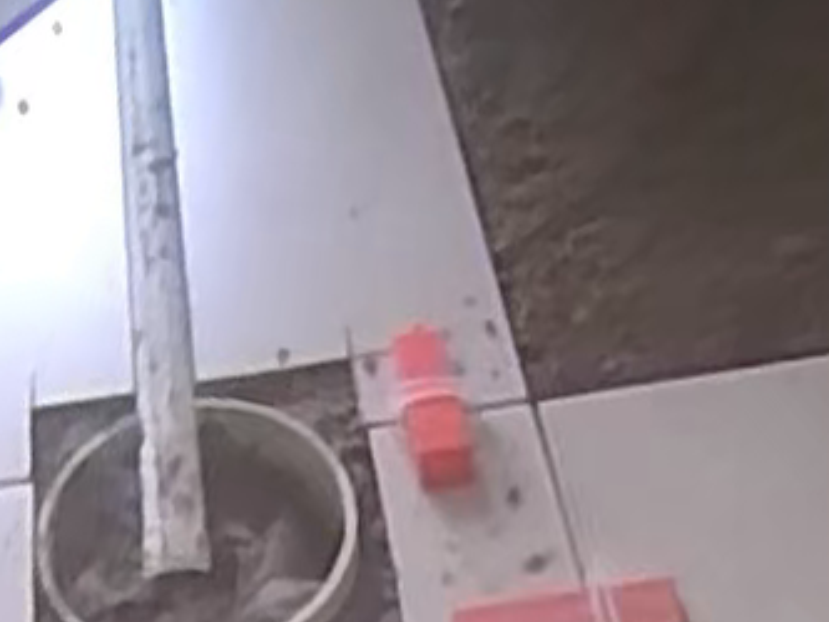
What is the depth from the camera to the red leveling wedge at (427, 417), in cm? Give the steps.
Edge pixels: (408, 327), (454, 487)
True span parallel to the image plane ≈ 5.9 cm
Span in pixels = √((454 − 408)² + (487 − 327)²) = 166 px
Focal length ≈ 1790 px
Distance = focal length × true span ÷ span in pixels = 1790 × 5.9 ÷ 166 = 63.6 cm
